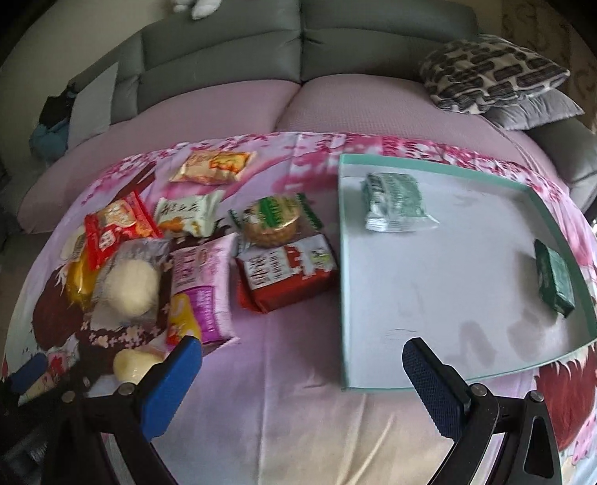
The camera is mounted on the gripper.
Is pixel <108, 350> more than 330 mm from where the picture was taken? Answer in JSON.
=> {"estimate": false}
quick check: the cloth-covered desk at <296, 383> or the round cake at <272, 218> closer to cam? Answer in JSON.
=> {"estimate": "cloth-covered desk"}
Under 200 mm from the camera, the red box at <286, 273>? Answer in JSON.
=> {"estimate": true}
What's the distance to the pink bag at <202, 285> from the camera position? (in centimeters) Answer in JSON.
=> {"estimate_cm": 15.7}
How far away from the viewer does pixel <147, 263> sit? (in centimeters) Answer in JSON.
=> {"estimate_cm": 18.5}
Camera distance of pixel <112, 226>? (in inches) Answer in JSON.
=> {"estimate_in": 7.0}
